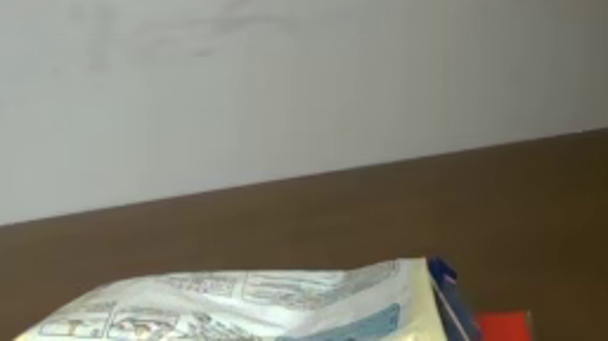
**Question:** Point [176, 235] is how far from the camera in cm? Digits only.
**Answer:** 57.0

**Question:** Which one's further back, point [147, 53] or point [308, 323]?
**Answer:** point [147, 53]

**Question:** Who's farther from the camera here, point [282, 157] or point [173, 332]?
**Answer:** point [282, 157]

